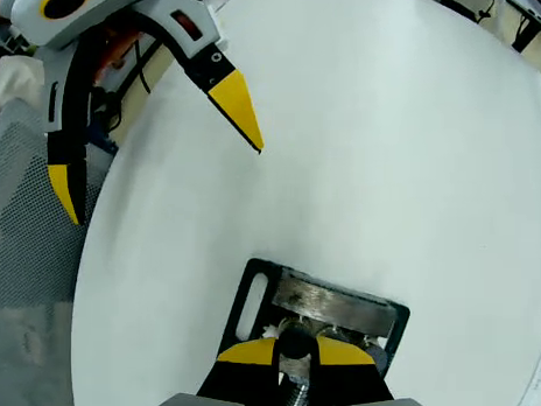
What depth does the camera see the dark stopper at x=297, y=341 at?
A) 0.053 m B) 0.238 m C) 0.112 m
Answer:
C)
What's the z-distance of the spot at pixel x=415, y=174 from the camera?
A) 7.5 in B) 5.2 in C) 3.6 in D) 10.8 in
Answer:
A)
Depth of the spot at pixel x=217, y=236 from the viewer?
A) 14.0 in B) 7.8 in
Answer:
B)
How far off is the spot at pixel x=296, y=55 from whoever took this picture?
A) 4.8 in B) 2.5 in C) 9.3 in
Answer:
C)
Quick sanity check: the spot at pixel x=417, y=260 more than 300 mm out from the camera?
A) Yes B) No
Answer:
B)
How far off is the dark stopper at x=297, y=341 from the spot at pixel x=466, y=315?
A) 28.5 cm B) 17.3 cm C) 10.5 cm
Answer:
B)
